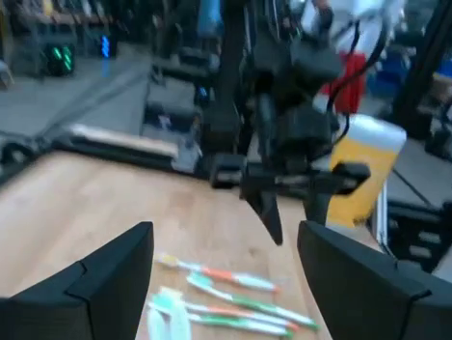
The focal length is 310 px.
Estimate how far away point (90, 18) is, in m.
5.068
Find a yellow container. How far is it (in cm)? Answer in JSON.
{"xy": [371, 144], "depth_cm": 54.0}
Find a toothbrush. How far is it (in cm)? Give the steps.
Location: (198, 280)
Opposite edges: (188, 277), (316, 329)
Size in pixels = √((316 - 188)² + (329 - 277)²) = 138 px
Real size ≈ 18.1 cm
Distance = focal length · real size / size in pixels = 310 · 18.1 / 138 = 40.7 cm
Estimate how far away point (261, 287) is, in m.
0.451
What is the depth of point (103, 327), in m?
0.065
